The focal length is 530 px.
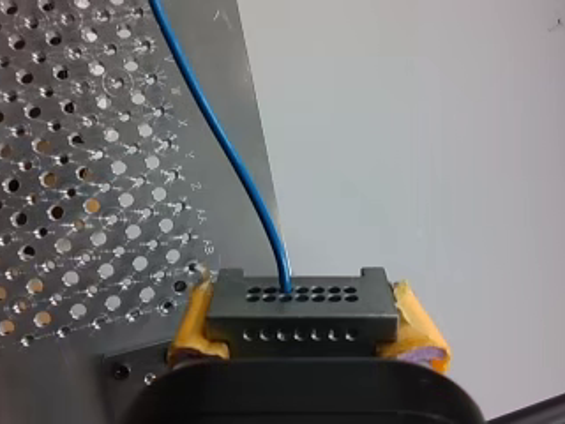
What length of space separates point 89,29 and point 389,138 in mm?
215

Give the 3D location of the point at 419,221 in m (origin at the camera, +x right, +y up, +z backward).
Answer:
(0.105, -0.007, -0.405)

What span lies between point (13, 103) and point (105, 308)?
0.129 meters

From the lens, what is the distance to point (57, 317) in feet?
1.031

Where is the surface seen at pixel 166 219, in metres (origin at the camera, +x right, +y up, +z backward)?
(-0.072, -0.005, -0.330)

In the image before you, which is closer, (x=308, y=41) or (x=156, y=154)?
(x=156, y=154)

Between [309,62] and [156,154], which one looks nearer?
[156,154]

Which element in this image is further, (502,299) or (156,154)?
(502,299)

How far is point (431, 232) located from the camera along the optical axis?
40.9cm

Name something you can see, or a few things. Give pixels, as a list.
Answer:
- blue cable (221, 140)
- dark grey connector block (302, 301)

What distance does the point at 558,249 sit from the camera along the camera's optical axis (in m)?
0.441

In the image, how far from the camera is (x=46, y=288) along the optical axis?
0.313 meters

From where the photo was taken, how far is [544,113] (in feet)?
1.426

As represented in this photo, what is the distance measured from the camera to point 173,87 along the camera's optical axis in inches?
13.08

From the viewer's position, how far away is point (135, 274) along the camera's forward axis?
325 millimetres

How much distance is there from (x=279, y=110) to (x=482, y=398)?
0.282 m

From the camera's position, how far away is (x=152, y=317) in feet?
1.074

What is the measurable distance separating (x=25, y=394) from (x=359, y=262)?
23.2cm
